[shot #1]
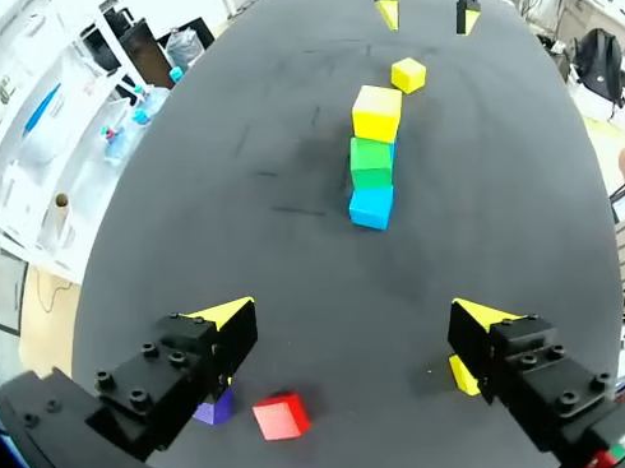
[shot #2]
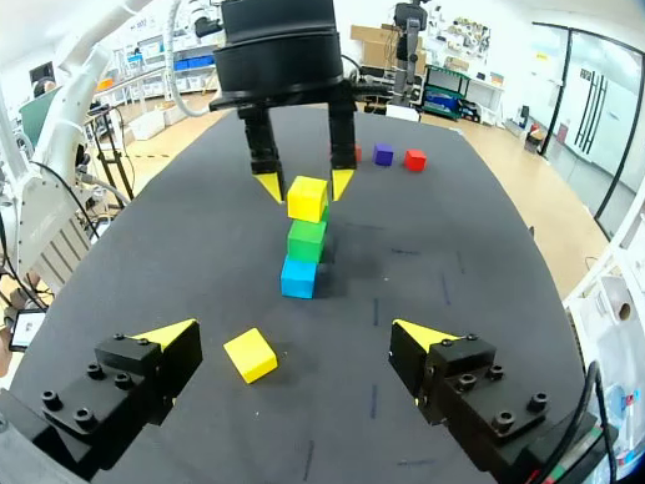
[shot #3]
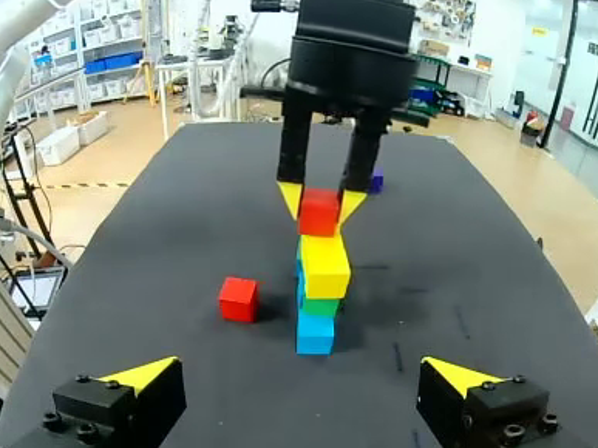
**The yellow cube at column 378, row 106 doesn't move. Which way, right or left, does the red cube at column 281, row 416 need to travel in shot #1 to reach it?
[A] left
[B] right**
[B] right

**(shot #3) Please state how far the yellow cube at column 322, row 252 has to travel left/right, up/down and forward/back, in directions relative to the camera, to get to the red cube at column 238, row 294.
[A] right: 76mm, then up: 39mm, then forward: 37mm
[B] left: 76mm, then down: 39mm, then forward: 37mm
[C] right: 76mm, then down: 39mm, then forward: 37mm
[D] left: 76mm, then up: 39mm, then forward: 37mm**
[B] left: 76mm, then down: 39mm, then forward: 37mm

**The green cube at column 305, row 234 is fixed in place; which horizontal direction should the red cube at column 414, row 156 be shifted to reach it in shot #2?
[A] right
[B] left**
[B] left

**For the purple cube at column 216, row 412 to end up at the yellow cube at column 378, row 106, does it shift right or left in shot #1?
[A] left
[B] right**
[B] right

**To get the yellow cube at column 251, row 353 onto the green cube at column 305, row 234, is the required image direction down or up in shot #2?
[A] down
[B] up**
[B] up

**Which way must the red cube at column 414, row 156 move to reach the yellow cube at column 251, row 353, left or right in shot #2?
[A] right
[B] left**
[B] left

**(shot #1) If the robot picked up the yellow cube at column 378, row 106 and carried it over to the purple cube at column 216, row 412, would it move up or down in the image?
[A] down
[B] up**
[A] down

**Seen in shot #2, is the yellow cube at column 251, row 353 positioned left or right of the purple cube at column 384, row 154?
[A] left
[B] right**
[A] left

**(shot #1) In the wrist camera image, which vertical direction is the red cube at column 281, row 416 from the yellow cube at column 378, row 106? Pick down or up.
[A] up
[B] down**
[B] down

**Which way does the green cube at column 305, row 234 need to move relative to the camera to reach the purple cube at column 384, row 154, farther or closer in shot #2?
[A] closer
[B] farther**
[B] farther

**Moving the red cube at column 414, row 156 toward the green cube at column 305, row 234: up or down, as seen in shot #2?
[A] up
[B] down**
[B] down

